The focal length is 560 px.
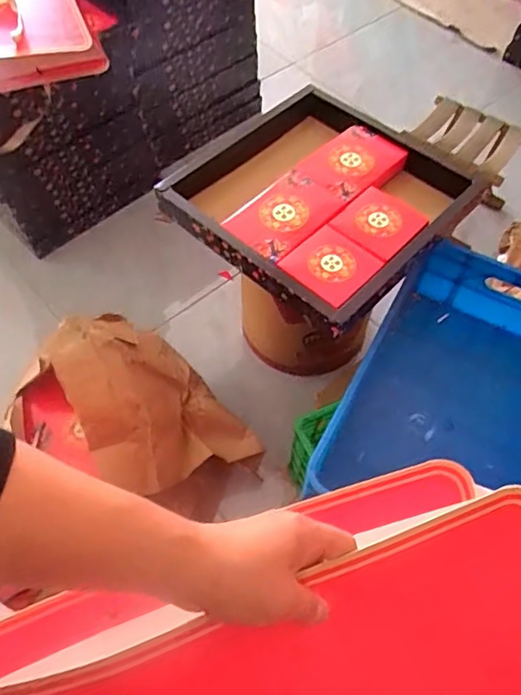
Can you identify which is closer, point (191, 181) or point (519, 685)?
point (519, 685)

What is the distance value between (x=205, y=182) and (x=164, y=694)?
93.1 cm

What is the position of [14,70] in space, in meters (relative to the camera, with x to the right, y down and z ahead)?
(-0.492, -0.554, 1.110)

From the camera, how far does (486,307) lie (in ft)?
3.58

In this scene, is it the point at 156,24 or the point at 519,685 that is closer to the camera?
the point at 519,685

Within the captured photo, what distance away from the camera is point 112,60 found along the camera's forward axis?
139.4cm

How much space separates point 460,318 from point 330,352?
0.957 ft

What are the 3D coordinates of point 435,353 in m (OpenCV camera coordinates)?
(0.336, 0.012, 1.067)

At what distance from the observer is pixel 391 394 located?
3.322 feet

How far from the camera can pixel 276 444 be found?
1.33 meters

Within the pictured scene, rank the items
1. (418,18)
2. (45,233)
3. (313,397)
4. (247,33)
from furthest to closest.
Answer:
(418,18), (247,33), (45,233), (313,397)

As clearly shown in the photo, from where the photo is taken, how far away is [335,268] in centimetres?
93.0

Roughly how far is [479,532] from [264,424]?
0.97 metres

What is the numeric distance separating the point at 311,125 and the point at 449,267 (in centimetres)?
45.3

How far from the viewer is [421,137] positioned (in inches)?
59.70

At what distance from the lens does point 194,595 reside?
29.8cm

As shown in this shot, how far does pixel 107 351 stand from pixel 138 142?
2.741 feet

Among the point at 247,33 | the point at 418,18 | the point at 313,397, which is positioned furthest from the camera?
the point at 418,18

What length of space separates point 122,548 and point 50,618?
0.18m

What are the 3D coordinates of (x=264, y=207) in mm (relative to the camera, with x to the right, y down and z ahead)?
(7, -250, 990)

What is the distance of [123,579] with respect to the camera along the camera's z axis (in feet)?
0.96

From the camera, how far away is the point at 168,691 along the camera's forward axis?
0.33 m
